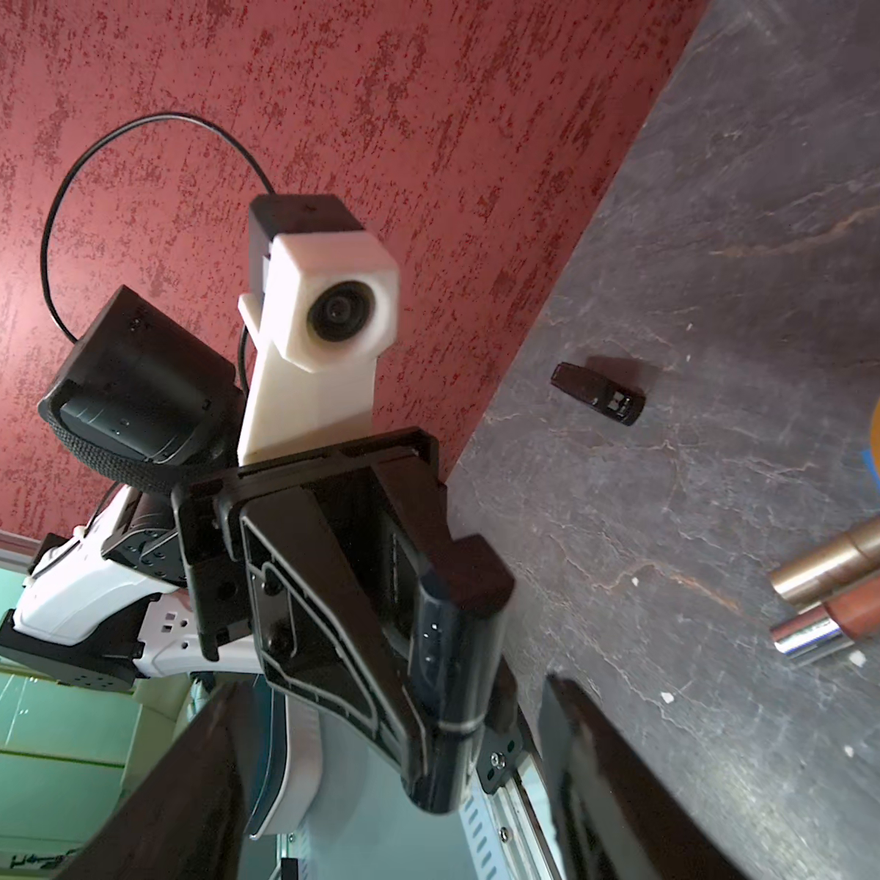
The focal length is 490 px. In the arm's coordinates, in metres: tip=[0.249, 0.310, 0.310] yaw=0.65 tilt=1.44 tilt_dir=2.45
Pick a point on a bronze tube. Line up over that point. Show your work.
Bronze tube: pixel (841, 559)
Where the gripper would land: right of the image
Error right in the image ≈ 0.012 m, ignoring height (the point only appears left of the landing spot because of the viewpoint)
Error up in the image ≈ 0.124 m
Image right, in the arm's axes = (cos(yaw), sin(yaw)) = (cos(0.65), sin(0.65)) = (0.796, 0.605)
Image up, in the arm's axes = (-sin(yaw), cos(yaw)) = (-0.605, 0.796)
Move = error right × image right + error up × image up = 0.012 × (0.796, 0.605) + 0.124 × (-0.605, 0.796) = (-0.065, 0.106) m
Goal = tip + move = (0.249, 0.310) + (-0.065, 0.106) = (0.184, 0.416) m
Distance to move = √((-0.065)² + 0.106²) = 0.124 m
Lined up already (within 0.02 m)? 0.124 ≥ 0.02, so no
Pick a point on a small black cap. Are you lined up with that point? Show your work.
Small black cap: pixel (596, 389)
Where the gripper would land: right of the image
Error right in the image ≈ -0.055 m
Error up in the image ≈ 0.322 m
Image right, in the arm's axes = (cos(yaw), sin(yaw)) = (cos(0.65), sin(0.65)) = (0.796, 0.605)
Image up, in the arm's axes = (-sin(yaw), cos(yaw)) = (-0.605, 0.796)
Move = error right × image right + error up × image up = -0.055 × (0.796, 0.605) + 0.322 × (-0.605, 0.796) = (-0.239, 0.223) m
Goal = tip + move = (0.249, 0.310) + (-0.239, 0.223) = (0.010, 0.533) m
Distance to move = √((-0.239)² + 0.223²) = 0.327 m
Lined up (within 0.02 m)? 0.327 ≥ 0.02, so no
